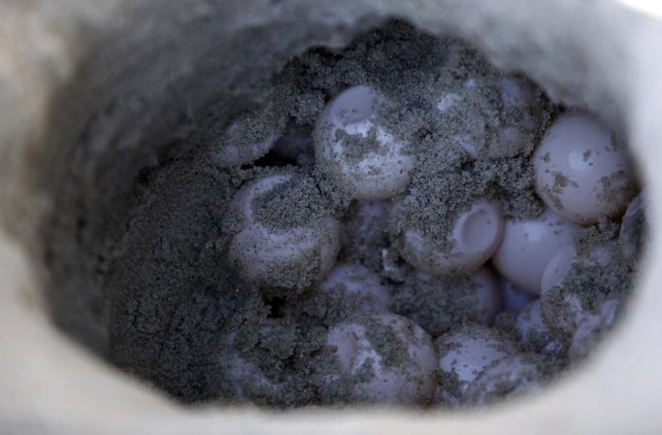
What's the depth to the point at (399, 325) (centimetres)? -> 42.8 cm
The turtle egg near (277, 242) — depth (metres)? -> 0.442 m
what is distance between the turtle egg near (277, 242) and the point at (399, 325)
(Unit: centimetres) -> 5.4 cm
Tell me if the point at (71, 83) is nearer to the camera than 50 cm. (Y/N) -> Y
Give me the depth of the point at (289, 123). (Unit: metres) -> 0.460 m
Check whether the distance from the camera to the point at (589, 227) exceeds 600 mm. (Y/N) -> N
